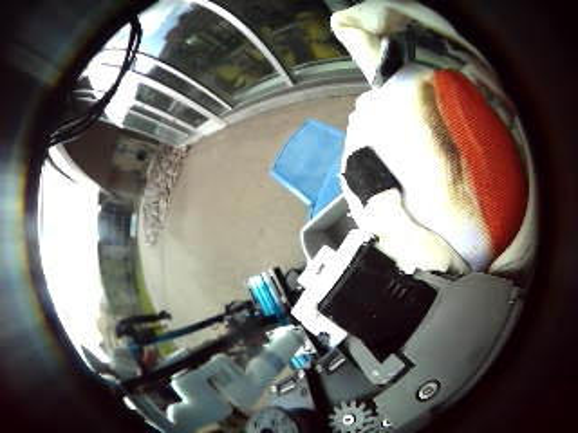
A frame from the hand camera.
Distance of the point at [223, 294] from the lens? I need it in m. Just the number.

1.705

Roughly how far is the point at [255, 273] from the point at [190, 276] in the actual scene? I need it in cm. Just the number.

185.1

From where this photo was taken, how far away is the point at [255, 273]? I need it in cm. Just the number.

146.2

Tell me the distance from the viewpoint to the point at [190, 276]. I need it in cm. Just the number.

222.9

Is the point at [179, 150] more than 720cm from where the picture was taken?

nope

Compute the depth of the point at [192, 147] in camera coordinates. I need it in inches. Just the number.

115.4

